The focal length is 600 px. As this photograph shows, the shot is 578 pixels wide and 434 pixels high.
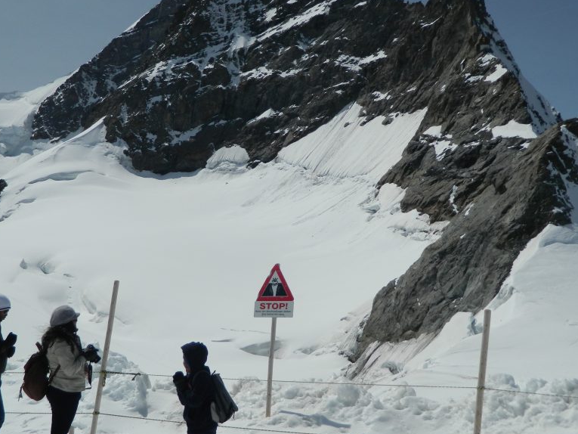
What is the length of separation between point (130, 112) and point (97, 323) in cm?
5303

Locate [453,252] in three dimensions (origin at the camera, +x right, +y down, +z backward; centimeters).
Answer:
(424, 92, -1552)

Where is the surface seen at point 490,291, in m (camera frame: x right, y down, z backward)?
(4.40, 1.62, -13.11)

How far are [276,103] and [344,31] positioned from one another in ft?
38.7

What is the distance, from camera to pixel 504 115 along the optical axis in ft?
97.7

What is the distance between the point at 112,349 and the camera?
55.4 ft

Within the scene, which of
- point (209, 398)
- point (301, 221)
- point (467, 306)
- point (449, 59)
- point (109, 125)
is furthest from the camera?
point (109, 125)

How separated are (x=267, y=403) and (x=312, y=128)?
5198 cm

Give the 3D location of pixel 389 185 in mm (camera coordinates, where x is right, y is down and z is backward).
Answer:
(5991, -1863, -36104)

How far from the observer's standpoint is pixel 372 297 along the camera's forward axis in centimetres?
2095

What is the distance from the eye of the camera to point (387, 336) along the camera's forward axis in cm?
1544

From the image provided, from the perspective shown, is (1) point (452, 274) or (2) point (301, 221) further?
(2) point (301, 221)

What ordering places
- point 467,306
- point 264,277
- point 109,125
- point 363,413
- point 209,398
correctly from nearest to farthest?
1. point 209,398
2. point 363,413
3. point 467,306
4. point 264,277
5. point 109,125

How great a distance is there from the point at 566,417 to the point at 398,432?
194 cm

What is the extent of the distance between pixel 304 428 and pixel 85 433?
3.28 m

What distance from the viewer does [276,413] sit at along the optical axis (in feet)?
26.5

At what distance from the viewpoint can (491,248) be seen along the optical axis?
1447cm

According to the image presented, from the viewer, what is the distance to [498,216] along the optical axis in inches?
602

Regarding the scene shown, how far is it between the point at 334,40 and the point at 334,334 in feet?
179

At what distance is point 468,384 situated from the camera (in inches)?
338

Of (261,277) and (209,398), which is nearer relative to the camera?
(209,398)

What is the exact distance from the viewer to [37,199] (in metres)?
53.2

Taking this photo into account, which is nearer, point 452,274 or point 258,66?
point 452,274
